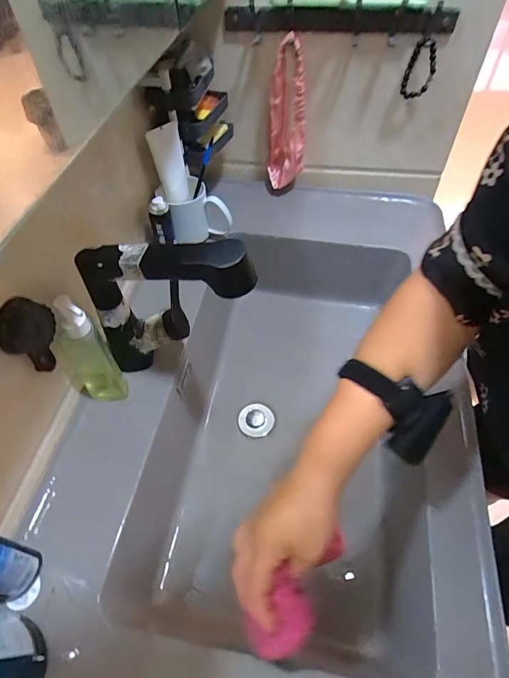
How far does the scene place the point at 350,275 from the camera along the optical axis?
72.5 centimetres

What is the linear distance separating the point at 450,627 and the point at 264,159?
78.9 cm

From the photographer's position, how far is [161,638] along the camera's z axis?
0.385m

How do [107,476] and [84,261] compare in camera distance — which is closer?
[84,261]

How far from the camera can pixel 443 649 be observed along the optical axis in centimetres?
37.6

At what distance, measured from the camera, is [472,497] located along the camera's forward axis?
1.477 ft

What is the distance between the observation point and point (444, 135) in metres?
0.689

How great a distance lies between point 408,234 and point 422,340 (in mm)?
406

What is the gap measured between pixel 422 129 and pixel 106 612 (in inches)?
31.48

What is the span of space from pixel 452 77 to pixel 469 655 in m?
0.733

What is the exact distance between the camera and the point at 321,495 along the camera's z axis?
1.131 ft

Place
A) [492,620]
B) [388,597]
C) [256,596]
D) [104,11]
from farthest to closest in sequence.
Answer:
[104,11], [388,597], [492,620], [256,596]

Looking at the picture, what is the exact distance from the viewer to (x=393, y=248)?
27.69 inches

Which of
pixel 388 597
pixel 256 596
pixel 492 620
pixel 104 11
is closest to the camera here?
pixel 256 596

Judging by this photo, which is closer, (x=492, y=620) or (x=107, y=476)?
(x=492, y=620)

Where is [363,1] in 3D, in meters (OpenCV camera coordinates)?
(0.142, -0.438, 0.529)

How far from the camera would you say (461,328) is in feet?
1.153

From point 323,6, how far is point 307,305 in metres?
0.452

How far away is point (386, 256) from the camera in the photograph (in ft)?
2.318

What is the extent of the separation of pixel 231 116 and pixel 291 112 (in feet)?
0.363

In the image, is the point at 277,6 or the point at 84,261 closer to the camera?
the point at 84,261

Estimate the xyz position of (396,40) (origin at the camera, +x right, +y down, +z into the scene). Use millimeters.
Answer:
(202, -425, 582)

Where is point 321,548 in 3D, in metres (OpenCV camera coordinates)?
(0.055, 0.174, 0.338)
